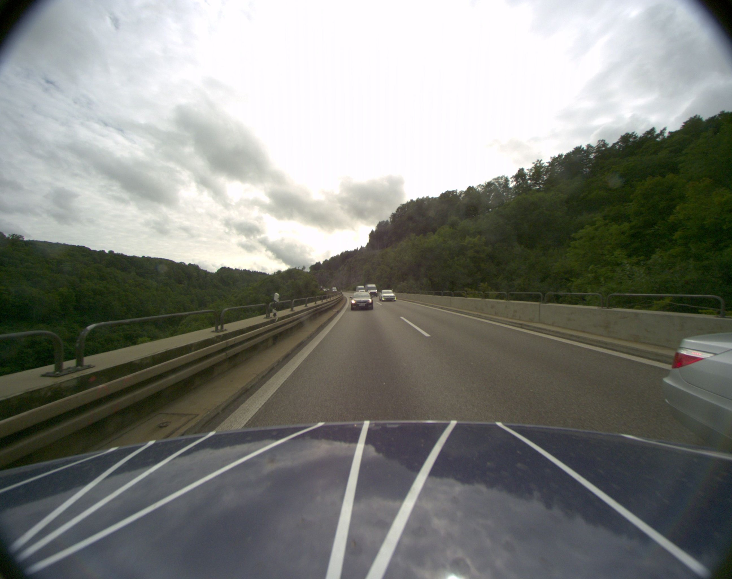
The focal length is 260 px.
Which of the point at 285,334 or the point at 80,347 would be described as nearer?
the point at 80,347

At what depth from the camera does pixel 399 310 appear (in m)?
18.7

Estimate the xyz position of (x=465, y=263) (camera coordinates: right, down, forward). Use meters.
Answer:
(21.26, -6.36, 55.91)

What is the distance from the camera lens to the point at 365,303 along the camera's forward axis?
19813 millimetres

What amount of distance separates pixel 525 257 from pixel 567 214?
92.4ft

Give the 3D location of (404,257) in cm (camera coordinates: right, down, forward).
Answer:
(1013, -935, 6970)

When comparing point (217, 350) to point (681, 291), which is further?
point (681, 291)

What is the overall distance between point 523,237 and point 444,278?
83.0 ft

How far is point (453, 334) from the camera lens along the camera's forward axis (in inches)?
348

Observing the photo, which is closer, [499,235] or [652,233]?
[652,233]

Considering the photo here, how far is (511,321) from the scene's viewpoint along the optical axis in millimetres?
10643

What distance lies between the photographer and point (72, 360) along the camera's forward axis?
7.72 feet

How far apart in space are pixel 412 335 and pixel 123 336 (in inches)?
297

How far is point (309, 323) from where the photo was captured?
11542 millimetres

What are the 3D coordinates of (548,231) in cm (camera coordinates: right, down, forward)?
(4535, -1530, 6445)

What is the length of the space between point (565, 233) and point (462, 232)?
24366 millimetres

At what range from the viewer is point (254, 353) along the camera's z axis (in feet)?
19.1

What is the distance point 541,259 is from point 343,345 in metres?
54.5

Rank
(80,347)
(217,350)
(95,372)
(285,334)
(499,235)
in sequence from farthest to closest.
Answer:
(499,235) → (285,334) → (217,350) → (95,372) → (80,347)

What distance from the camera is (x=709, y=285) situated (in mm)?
11547

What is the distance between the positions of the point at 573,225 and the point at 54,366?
3192 inches

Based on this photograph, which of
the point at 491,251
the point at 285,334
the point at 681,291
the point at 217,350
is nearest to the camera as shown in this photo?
the point at 217,350

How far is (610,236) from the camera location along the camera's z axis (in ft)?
87.9
